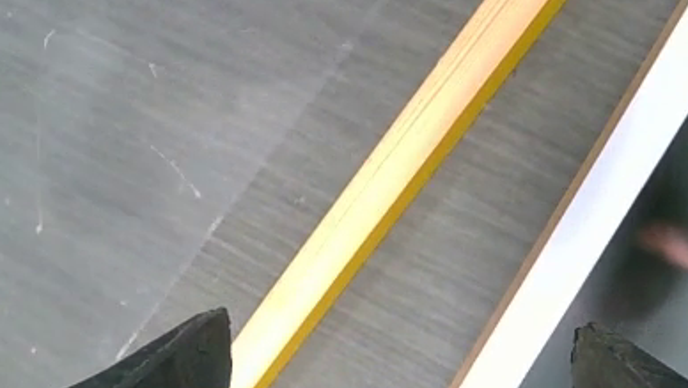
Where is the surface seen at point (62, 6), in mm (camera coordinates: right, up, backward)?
(-112, 75, -324)

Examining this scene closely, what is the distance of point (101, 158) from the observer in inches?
12.67

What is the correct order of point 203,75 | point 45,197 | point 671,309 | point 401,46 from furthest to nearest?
1. point 45,197
2. point 203,75
3. point 401,46
4. point 671,309

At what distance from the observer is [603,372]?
116 millimetres

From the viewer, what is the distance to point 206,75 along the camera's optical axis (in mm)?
299

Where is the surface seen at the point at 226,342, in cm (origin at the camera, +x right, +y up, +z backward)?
(-2.3, -3.0, -15.2)

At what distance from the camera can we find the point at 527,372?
0.25m

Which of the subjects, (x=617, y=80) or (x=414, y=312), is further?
(x=414, y=312)

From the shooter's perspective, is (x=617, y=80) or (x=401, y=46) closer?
(x=617, y=80)

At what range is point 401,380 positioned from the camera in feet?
0.90

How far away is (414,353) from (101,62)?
0.555 feet

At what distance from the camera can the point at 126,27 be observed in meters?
0.31

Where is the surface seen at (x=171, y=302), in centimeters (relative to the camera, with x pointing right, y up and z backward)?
(-6.9, -4.4, -31.4)

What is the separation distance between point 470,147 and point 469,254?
0.04 meters

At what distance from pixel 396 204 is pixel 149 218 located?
0.361 ft

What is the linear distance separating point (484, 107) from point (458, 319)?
0.242 ft

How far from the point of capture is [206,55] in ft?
0.98

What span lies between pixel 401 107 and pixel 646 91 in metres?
0.08

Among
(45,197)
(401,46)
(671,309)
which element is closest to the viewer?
(671,309)

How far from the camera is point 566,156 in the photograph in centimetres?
24.5

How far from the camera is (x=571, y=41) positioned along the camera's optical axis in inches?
9.56

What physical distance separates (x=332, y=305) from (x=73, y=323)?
123mm

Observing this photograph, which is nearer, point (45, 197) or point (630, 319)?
point (630, 319)
